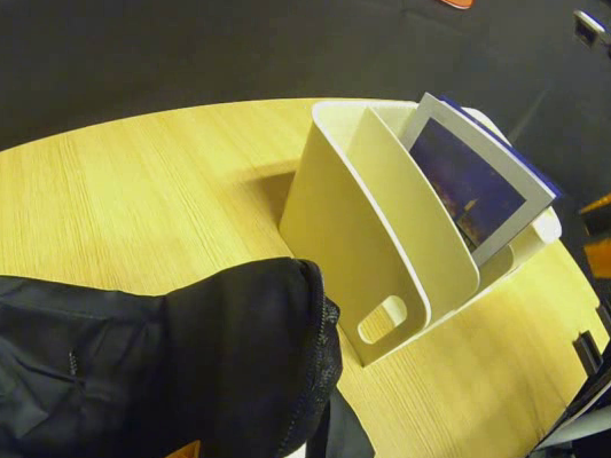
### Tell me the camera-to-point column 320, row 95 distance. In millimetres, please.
728 mm

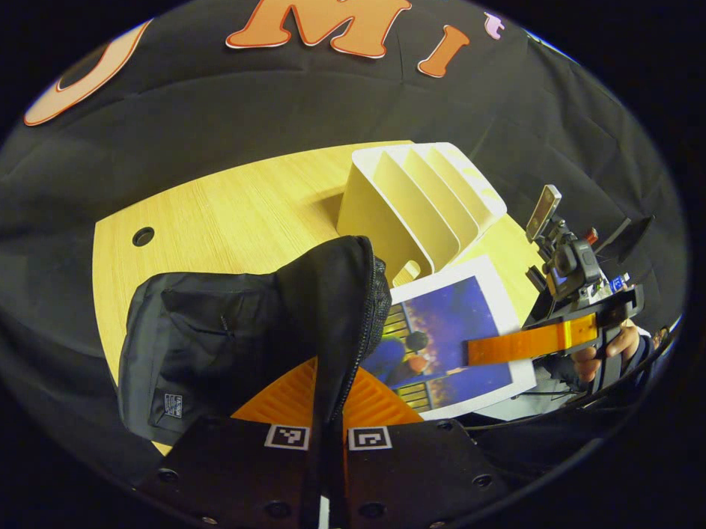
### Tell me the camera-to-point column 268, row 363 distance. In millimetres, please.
269 mm

